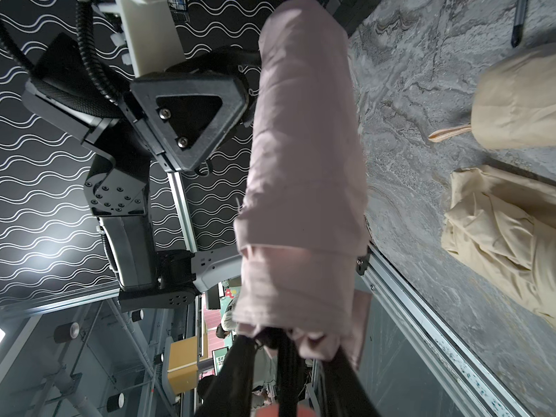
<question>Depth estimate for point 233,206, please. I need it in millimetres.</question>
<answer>779</answer>
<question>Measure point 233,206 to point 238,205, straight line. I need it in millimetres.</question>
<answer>16</answer>
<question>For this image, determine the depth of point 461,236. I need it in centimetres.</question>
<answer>22.3</answer>
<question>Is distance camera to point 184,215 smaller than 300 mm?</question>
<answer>nope</answer>
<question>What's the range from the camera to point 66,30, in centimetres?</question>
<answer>48.5</answer>
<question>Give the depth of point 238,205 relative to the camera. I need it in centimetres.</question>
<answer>78.4</answer>
